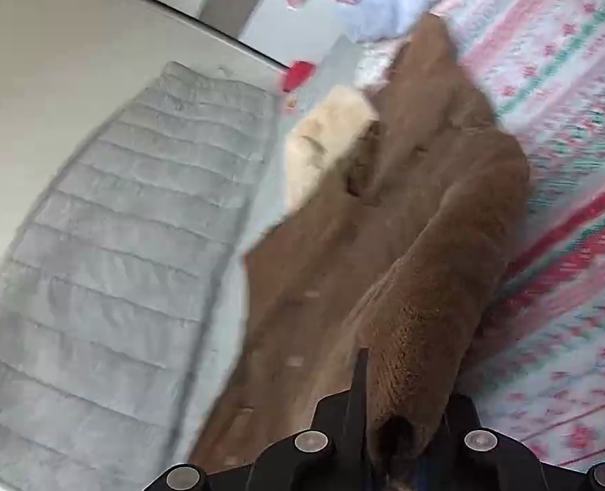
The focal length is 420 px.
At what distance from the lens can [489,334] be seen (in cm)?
24.9

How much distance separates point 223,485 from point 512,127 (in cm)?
34.7

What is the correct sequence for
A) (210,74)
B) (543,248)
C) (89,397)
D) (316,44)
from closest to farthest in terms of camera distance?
(543,248)
(89,397)
(210,74)
(316,44)

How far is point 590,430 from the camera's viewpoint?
153 millimetres

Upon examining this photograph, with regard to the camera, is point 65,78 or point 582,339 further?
point 65,78

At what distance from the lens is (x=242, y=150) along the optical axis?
1.509 m

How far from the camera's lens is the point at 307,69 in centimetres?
222.4

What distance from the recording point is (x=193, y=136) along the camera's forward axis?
1490mm

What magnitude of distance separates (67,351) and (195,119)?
1.014 meters

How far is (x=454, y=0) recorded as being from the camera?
1.784 feet

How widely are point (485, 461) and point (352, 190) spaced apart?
459mm

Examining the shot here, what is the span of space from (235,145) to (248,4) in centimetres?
120.8

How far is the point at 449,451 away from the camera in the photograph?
0.240ft

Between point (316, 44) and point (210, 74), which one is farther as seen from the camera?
point (316, 44)

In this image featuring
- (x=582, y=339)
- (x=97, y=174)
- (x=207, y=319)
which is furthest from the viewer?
(x=97, y=174)

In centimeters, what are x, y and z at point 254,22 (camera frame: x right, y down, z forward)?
(-33.9, -129.2, 223.3)

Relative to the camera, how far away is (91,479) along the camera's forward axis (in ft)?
2.258

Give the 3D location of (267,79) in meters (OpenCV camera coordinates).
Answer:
(-0.228, -0.928, 2.258)

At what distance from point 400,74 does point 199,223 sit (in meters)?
0.836

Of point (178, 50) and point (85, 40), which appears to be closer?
point (85, 40)

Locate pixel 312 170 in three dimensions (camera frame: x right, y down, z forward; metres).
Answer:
(0.014, -0.129, 0.721)

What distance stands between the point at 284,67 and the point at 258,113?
878 millimetres

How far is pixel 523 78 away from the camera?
0.328 meters
